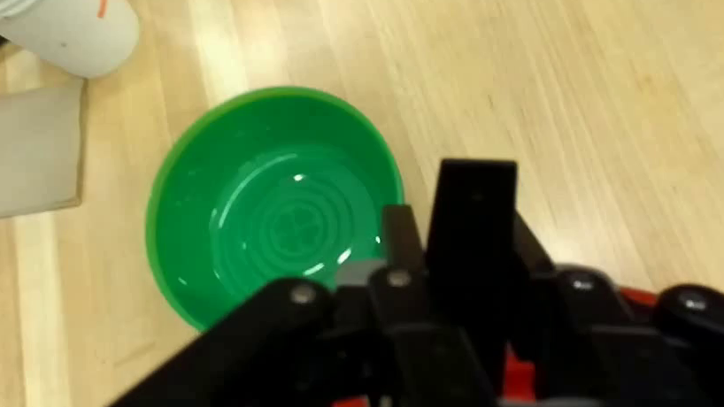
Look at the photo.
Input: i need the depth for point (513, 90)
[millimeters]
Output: 341 millimeters
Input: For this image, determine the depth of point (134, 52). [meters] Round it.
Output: 0.40 meters
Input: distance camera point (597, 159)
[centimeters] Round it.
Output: 32 centimeters
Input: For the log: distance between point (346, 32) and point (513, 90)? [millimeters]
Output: 102 millimeters
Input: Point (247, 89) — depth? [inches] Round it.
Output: 15 inches
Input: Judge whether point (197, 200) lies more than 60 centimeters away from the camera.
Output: No
